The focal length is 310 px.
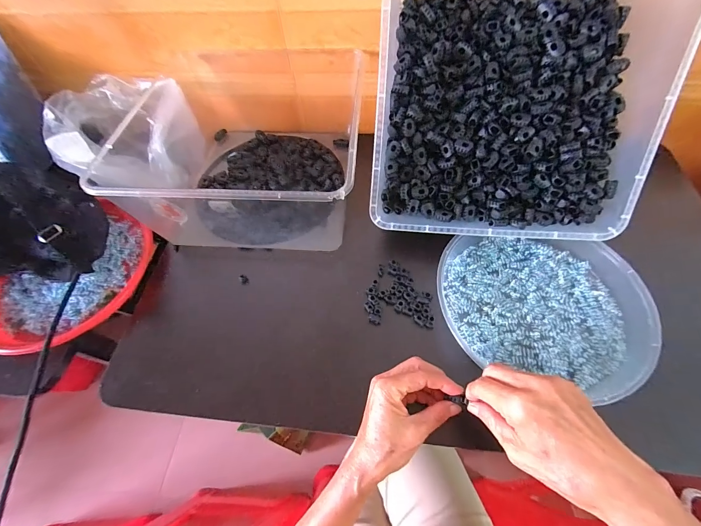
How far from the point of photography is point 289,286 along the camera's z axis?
0.566 m

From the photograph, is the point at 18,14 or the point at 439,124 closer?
the point at 439,124

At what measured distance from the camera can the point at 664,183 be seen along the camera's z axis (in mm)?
476

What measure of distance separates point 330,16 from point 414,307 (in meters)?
0.425

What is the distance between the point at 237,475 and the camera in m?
1.109

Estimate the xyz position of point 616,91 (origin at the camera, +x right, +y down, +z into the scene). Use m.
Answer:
(0.313, -0.202, 0.361)

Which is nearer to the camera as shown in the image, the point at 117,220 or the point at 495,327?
the point at 495,327

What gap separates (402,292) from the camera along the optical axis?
1.325 feet

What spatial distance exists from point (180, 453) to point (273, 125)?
1.076m

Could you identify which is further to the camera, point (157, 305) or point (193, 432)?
point (193, 432)

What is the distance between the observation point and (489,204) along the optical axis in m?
0.383

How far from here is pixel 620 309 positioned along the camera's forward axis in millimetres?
370

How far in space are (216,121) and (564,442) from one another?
2.133 ft

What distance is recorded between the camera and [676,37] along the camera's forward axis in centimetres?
30.2

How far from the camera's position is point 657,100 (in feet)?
1.036

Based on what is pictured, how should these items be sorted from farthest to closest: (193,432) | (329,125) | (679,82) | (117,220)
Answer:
(193,432) > (329,125) > (117,220) > (679,82)

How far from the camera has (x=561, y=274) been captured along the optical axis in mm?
402

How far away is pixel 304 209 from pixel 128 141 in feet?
1.403

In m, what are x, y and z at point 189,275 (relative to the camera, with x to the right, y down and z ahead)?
(-0.258, 0.019, 0.491)

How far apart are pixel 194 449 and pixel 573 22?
1.404 m

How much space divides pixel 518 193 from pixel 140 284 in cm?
52.8

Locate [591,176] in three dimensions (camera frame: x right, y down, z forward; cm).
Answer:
(28.6, -10.3, 36.4)

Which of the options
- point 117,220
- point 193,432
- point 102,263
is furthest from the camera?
point 193,432
